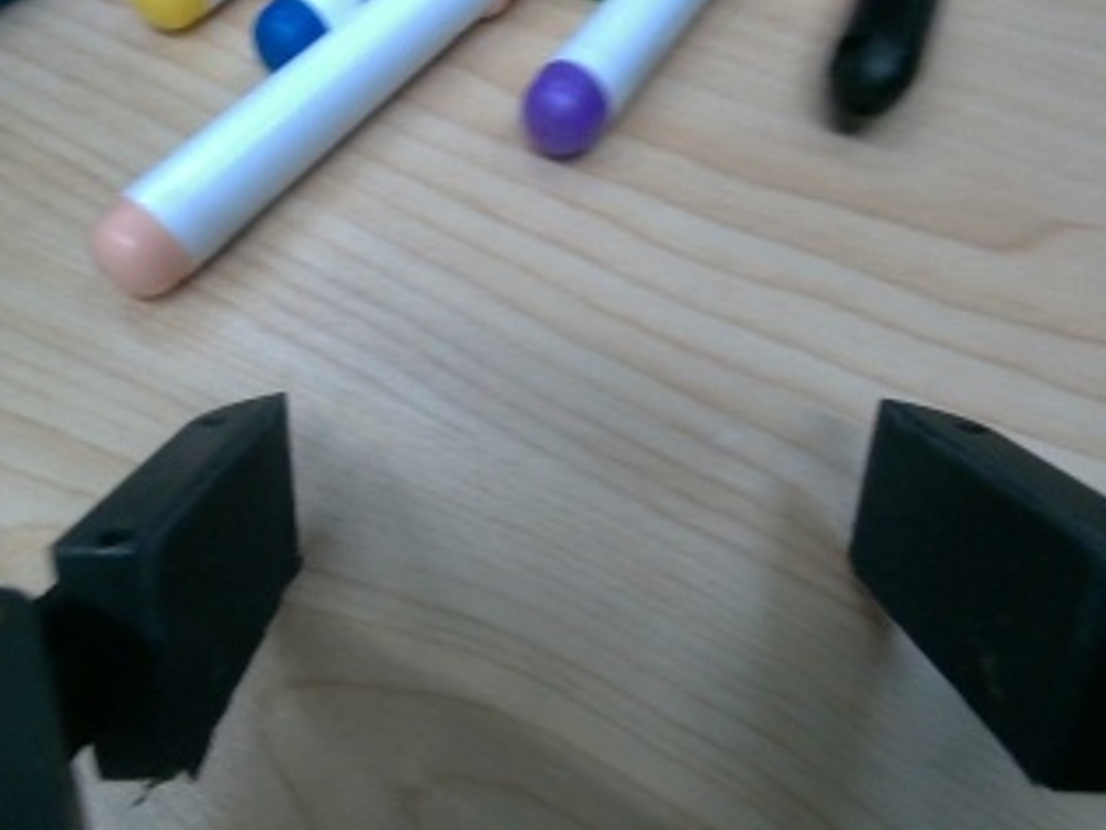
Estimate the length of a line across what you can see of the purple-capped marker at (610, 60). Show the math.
Physical span ≈ 1.5 cm
Opposite edges: (574, 32), (643, 86)
Span in the image = √((643 − 574)² + (86 − 32)²) = 88 px
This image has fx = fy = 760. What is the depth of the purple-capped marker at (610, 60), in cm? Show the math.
Depth = focal length × physical span ÷ span in the image = 760 × 1.5 ÷ 88 = 13.0 cm
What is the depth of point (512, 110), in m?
0.144
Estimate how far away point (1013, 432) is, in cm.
11.2
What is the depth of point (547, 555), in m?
0.104
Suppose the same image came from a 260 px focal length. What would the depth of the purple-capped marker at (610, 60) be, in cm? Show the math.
Depth = focal length × physical span ÷ span in the image = 260 × 1.5 ÷ 88 = 4.4 cm
